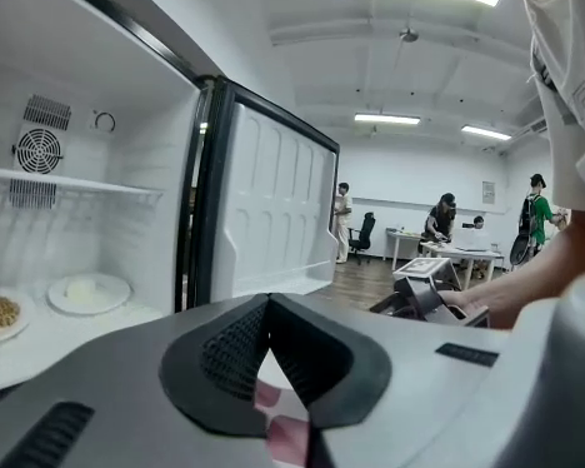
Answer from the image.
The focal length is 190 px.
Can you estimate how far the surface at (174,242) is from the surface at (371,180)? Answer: The surface at (371,180) and the surface at (174,242) sit about 4662 mm from each other.
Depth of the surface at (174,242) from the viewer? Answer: The surface at (174,242) is at a depth of 283 mm.
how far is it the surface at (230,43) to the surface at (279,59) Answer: distance from the surface at (230,43) to the surface at (279,59) is roughly 1424 mm
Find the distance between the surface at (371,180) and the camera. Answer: In camera coordinates, the surface at (371,180) has a depth of 4257 mm.
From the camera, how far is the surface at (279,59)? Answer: Measured from the camera, the surface at (279,59) is 2191 mm away.
